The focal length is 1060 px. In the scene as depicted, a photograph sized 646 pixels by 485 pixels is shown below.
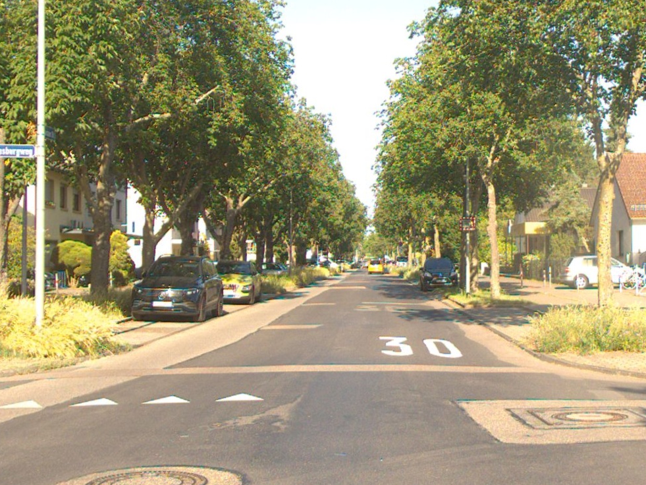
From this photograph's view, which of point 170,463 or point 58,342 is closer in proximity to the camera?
point 170,463

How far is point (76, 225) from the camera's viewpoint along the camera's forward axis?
60216 millimetres

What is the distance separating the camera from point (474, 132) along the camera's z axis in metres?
35.8

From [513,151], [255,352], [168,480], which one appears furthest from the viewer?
[513,151]

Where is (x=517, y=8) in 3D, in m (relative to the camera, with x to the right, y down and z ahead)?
(3.29, -3.76, 17.70)

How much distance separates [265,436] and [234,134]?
26249 mm

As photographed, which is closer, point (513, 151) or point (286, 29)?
point (286, 29)

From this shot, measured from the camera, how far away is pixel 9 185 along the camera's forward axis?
21.3 metres

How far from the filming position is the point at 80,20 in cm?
2126

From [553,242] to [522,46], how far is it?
45.6 metres

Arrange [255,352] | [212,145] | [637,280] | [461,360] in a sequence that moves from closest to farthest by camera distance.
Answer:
[461,360] < [255,352] < [212,145] < [637,280]

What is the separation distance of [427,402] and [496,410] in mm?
848

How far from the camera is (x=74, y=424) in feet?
33.4

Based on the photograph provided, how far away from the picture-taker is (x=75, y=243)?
184 feet

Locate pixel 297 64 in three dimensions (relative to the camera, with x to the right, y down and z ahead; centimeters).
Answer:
(-87, -598, 3770)

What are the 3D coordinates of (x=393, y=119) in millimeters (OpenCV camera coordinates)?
(2504, -4176, 37747)

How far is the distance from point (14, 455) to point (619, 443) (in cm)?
479

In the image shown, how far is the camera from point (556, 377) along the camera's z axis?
13639 mm

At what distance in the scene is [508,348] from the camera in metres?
18.7

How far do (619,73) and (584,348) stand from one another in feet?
19.4

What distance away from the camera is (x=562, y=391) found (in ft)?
38.4

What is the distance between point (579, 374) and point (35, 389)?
23.1 feet

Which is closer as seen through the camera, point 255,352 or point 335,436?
point 335,436
